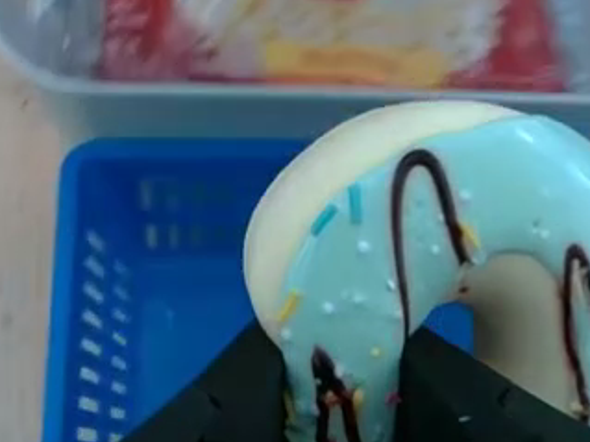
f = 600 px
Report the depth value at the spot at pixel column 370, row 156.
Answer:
8.9 cm
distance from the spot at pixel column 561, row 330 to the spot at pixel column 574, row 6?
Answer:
16.4 cm
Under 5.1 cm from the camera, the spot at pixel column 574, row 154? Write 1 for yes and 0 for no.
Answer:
0
